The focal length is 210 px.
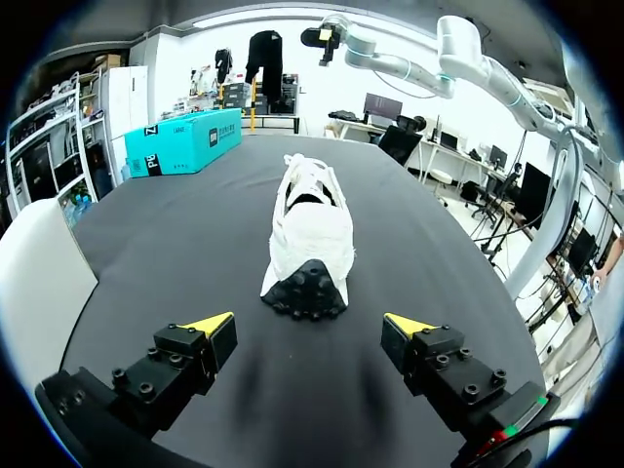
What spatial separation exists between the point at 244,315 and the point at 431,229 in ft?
1.22

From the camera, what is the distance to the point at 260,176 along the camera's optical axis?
476 millimetres

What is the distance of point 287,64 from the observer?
2255 millimetres

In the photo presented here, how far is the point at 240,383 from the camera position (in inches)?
5.37

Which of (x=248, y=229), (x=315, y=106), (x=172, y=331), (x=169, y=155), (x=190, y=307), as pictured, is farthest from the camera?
(x=315, y=106)

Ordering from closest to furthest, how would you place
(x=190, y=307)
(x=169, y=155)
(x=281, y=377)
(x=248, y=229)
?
(x=281, y=377) < (x=190, y=307) < (x=248, y=229) < (x=169, y=155)

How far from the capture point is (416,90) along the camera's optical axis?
2.37 metres

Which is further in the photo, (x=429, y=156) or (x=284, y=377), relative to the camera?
(x=429, y=156)

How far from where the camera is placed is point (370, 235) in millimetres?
326

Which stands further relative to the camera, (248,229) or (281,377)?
(248,229)

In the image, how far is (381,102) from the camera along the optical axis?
251.1 cm

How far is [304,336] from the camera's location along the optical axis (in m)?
0.18

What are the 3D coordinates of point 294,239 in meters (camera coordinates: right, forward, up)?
(-0.012, 0.156, 0.000)

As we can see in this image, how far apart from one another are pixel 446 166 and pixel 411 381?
4.05m

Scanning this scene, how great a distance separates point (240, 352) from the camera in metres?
0.16

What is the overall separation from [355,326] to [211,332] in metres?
0.16

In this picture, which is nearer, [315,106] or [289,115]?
[289,115]

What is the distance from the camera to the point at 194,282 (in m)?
0.21

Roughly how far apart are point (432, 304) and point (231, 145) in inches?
31.09

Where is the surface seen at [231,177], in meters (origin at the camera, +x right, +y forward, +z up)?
(-0.193, 0.465, 0.150)

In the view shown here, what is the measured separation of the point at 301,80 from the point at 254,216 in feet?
10.29

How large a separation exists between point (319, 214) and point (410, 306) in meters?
0.17

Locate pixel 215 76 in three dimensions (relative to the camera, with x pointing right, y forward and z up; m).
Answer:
(-1.560, 2.341, 2.694)
